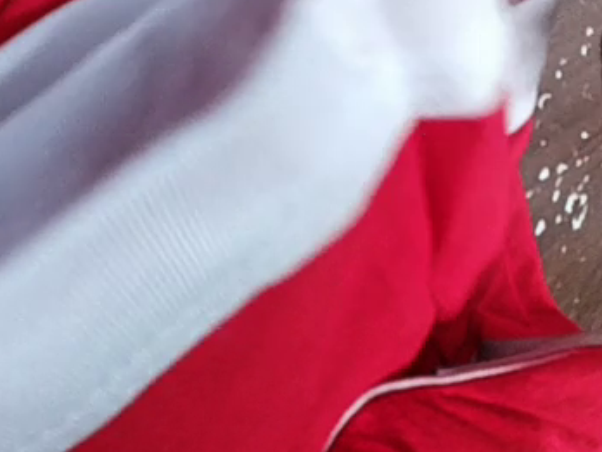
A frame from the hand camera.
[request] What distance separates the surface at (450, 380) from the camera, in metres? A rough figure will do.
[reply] 0.09 metres.
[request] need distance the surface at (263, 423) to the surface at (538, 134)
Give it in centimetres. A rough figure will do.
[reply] 10 centimetres.
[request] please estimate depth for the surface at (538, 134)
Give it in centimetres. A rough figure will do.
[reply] 13 centimetres.
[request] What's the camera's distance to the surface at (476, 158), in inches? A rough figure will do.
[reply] 3 inches.
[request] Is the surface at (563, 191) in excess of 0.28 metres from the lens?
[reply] No.
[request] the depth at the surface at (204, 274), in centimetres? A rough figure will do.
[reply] 5 centimetres.
